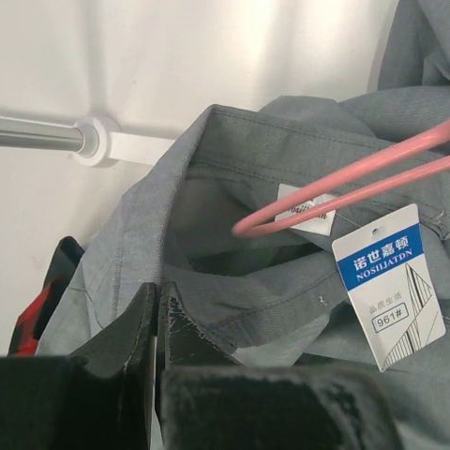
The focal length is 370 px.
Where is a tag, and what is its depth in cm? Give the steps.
Location: (387, 281)
Edges: (352, 305), (429, 274)
Apparent size = sqrt((429 - 352)**2 + (305 - 274)**2) = 83 px
True size ~ 4.7 cm
Distance = focal length * true size / apparent size = 370 * 4.7 / 83 = 21.0 cm
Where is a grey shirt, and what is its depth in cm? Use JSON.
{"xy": [250, 281], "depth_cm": 19.8}
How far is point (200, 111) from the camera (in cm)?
35.9
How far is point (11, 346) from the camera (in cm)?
37.3
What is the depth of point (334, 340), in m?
0.254
